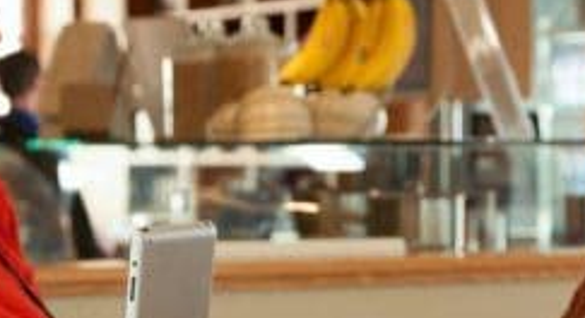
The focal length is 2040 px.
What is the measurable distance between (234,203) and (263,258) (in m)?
0.49

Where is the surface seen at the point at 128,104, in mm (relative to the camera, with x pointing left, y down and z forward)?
(366, -121, 4566)

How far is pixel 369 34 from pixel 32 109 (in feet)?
15.8

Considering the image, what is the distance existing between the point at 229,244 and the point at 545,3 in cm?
621

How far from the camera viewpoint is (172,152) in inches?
159

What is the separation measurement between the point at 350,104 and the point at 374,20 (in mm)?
290

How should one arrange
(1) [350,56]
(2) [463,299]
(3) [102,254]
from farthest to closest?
(3) [102,254], (1) [350,56], (2) [463,299]

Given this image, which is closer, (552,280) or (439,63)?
(552,280)

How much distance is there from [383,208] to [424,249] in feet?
0.37

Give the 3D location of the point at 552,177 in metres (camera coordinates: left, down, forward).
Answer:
(-0.53, 0.04, 4.11)

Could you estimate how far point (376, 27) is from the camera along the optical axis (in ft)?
14.2

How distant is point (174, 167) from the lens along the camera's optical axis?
4041mm

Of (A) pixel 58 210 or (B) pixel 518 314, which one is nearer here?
(B) pixel 518 314

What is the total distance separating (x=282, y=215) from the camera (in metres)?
3.99

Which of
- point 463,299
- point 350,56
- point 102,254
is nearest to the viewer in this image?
point 463,299

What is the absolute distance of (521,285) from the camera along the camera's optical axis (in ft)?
12.2

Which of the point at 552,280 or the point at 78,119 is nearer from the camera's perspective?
the point at 552,280

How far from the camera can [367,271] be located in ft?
11.6

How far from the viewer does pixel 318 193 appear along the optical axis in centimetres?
399

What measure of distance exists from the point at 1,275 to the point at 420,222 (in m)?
2.09

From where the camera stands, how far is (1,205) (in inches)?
82.0

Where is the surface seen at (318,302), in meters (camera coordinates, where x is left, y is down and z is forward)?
(-0.05, 0.25, 3.50)

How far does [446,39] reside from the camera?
4.49 m
